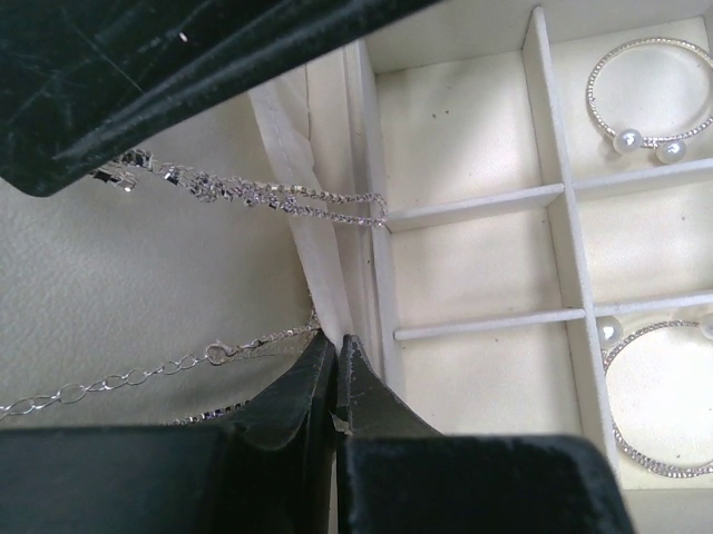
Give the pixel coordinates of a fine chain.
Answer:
(134, 376)

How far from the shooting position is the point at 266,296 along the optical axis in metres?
0.173

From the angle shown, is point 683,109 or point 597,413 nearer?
point 597,413

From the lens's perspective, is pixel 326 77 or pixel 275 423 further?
pixel 326 77

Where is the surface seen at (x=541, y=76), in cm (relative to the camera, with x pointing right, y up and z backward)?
(8.2, 9.0, -19.9)

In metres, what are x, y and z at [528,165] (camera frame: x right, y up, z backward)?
(0.083, 0.053, -0.218)

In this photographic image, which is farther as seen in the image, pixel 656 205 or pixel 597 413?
pixel 656 205

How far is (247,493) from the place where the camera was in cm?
4.3

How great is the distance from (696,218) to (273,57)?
22.5cm

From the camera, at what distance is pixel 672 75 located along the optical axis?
209 mm

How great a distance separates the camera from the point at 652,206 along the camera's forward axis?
205 mm

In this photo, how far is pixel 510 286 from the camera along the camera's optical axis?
0.212 metres

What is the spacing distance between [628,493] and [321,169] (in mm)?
194

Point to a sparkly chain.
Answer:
(256,196)

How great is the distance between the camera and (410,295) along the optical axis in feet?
0.725

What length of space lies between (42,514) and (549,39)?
0.257m

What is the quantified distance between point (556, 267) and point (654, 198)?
57mm

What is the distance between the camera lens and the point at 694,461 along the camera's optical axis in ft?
0.620

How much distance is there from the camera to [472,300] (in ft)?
0.705
